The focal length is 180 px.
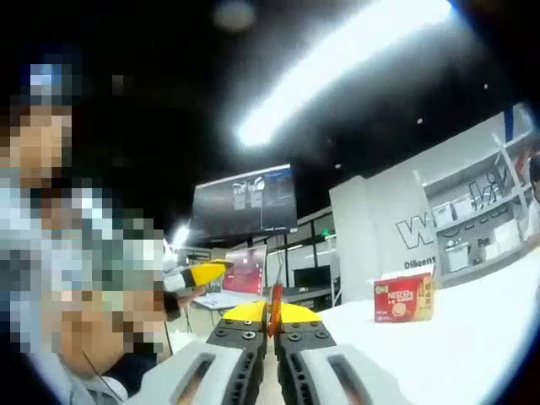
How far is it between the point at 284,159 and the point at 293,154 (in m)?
0.155

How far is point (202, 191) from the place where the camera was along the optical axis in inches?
39.60

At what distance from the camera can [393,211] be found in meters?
2.390

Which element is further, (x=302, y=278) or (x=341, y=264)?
(x=302, y=278)

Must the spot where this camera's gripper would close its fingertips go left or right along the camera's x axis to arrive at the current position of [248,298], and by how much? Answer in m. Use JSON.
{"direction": "left", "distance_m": 0.113}

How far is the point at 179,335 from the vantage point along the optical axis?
0.462 meters

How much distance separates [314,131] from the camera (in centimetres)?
204.9

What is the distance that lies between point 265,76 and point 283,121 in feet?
2.169

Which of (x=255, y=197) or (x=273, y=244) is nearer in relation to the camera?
(x=255, y=197)

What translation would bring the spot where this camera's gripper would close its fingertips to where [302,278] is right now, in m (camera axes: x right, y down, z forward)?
(0.677, 1.265, 3.630)

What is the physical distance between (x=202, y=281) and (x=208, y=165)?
259.4 cm

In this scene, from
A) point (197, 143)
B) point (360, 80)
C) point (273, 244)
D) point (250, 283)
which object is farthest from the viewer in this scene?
point (273, 244)

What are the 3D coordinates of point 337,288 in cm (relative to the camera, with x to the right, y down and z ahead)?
(107.2, 112.5, 258.4)

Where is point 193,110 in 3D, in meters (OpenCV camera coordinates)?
(-0.884, -1.234, 1.623)

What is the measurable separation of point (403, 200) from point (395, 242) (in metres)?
0.686

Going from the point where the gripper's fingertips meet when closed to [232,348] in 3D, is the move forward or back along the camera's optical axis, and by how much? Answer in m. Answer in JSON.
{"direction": "back", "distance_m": 0.073}

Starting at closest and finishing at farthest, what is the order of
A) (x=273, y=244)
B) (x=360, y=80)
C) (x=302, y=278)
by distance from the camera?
(x=360, y=80) < (x=302, y=278) < (x=273, y=244)

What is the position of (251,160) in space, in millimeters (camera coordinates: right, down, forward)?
(-294, -847, 2487)

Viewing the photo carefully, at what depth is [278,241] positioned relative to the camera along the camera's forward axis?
5.285 metres

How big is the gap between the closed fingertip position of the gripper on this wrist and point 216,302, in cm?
61.6

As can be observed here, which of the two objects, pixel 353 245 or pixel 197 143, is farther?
pixel 353 245

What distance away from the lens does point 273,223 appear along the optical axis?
32.19 inches

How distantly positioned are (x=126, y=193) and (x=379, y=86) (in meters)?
4.575

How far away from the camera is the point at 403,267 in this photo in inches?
82.21

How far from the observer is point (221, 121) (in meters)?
1.832

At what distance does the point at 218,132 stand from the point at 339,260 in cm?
266.3

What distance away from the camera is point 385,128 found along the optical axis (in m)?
1.860
